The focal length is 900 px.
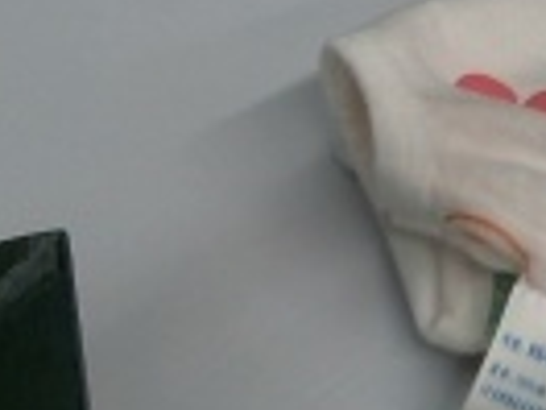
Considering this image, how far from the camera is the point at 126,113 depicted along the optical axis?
217 mm

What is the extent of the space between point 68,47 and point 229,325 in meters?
0.088

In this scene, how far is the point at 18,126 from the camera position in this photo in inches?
8.40

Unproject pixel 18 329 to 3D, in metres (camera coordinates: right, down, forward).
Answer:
(-0.020, 0.010, 0.078)

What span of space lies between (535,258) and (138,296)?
0.259ft

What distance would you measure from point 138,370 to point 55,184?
0.050 metres

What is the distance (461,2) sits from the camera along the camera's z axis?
0.700ft

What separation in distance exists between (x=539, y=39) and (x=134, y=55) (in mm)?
101

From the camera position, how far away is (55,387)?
0.083 m

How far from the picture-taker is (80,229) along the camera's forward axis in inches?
7.70

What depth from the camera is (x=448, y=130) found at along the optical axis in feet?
0.581

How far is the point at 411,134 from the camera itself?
176 mm

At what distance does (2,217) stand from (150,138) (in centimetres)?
3.6

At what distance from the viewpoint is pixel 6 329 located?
0.251 ft

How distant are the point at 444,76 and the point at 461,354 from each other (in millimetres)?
63

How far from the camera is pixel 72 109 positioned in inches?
8.57

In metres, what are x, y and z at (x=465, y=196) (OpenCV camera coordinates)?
(0.038, -0.002, 0.171)

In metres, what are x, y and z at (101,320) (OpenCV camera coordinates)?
(-0.032, 0.022, 0.182)
